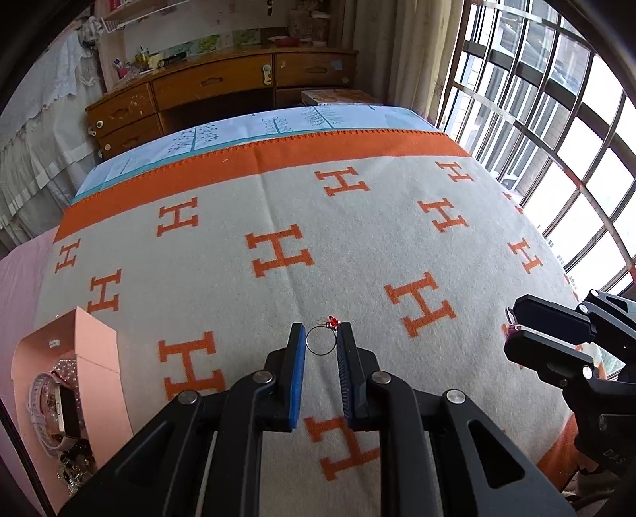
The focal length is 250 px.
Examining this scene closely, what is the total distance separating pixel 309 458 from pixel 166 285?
0.535 feet

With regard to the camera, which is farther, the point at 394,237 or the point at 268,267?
the point at 394,237

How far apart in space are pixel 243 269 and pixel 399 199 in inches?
6.56

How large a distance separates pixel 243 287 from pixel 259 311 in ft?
0.077

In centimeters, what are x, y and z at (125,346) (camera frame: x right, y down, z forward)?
(-14.7, 5.9, 13.9)

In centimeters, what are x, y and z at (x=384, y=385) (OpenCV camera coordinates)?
(2.3, 3.9, 7.4)

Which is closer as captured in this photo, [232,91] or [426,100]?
[426,100]

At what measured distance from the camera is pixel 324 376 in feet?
0.467

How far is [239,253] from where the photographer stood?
0.622ft

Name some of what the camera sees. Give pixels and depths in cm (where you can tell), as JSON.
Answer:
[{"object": "red stone", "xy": [334, 322]}, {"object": "watch", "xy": [54, 406]}, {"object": "blanket", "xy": [357, 222], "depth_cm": 21.2}, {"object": "pink box", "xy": [85, 374]}]

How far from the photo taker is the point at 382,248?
0.650ft

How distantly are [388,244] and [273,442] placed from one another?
17.3cm

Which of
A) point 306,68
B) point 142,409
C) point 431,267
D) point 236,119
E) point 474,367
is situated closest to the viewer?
point 142,409

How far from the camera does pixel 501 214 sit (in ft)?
0.789

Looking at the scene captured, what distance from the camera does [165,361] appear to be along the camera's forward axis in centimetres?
13.8

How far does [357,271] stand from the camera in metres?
0.185

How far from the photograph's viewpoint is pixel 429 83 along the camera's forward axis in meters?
0.478

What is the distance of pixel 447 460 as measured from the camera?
4.7cm
